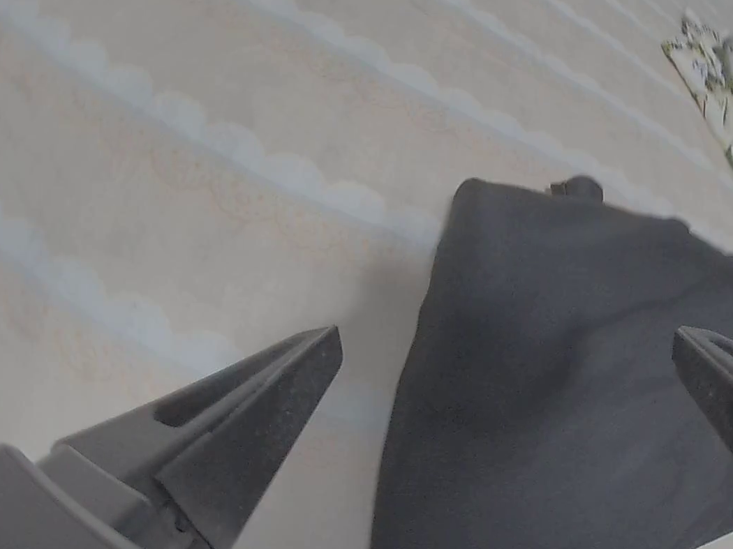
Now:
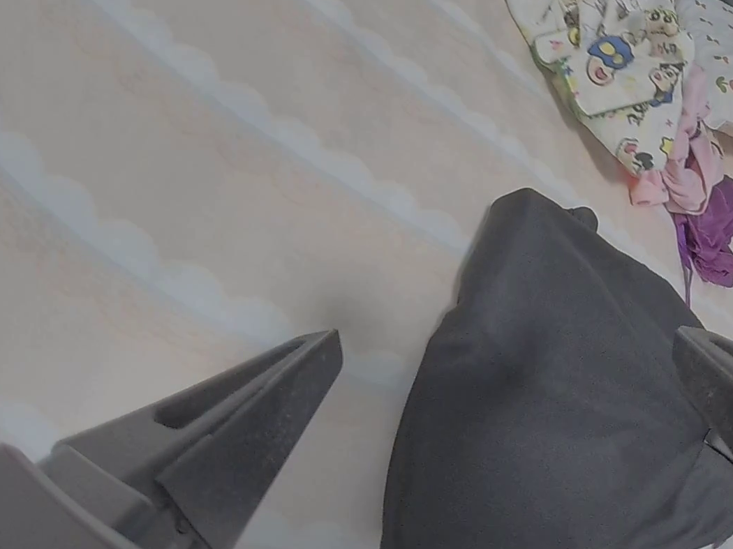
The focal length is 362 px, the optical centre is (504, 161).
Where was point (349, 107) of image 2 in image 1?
hidden
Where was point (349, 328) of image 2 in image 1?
hidden
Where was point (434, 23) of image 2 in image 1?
[698, 178]
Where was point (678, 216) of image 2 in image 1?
out of view
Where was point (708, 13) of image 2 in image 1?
out of view
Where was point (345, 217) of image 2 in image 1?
hidden
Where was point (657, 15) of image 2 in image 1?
out of view
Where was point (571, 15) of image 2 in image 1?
out of view
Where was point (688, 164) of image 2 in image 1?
out of view
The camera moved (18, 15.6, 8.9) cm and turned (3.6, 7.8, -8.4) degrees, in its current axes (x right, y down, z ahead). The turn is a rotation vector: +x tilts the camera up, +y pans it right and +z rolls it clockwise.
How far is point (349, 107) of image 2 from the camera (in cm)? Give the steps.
In image 1: hidden, so can't triangulate
Depth: about 17.6 cm
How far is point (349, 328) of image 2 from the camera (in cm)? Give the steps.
In image 1: hidden, so can't triangulate
Depth: about 13.8 cm
